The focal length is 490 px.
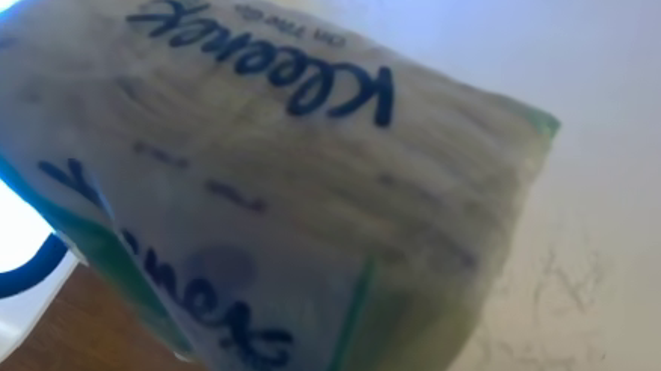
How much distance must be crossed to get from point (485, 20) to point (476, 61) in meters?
0.018

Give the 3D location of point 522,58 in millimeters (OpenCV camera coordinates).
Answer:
(69, -46, 181)

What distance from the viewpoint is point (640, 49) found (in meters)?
0.170

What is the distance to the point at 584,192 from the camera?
232 millimetres

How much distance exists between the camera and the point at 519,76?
18.7 cm

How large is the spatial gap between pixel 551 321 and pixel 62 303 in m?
0.303

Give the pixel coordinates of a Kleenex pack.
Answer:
[248,204]

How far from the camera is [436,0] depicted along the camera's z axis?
0.553 feet

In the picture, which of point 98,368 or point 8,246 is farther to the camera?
point 98,368

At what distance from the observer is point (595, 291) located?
0.299 m

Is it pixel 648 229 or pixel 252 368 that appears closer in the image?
pixel 252 368

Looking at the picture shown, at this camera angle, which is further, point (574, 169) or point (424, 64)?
point (574, 169)

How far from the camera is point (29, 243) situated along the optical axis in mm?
117

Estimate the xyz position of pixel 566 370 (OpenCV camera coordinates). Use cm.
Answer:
(19.1, 15.0, 40.6)

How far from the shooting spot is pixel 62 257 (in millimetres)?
124

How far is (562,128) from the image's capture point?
20.4 cm

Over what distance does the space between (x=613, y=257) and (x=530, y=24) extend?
158 mm

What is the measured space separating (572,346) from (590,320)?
0.161 feet
